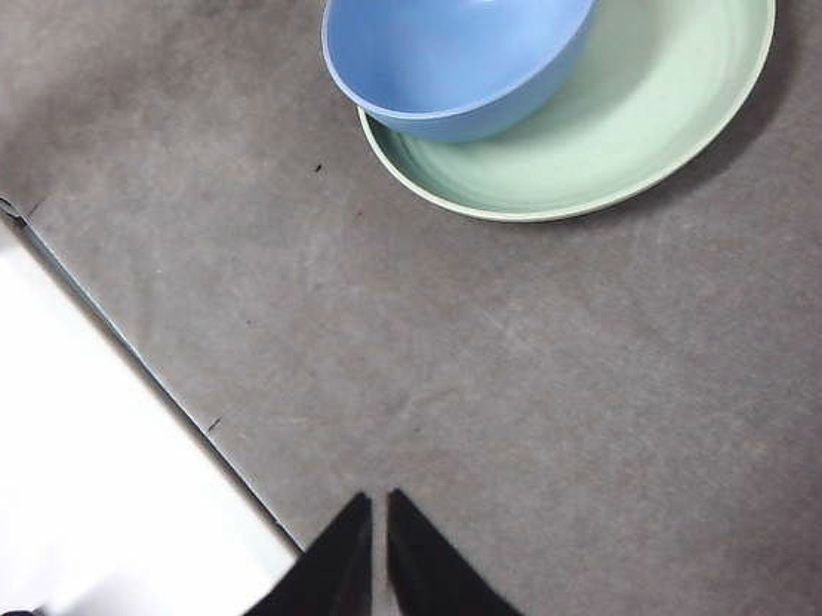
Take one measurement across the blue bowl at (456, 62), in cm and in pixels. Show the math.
Real span ≈ 11.1 cm
Edges: (329, 71), (566, 71)
Span in the image = 566 − 329 = 237 px
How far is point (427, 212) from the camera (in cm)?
35.6
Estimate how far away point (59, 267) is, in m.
0.44
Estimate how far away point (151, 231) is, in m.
0.42
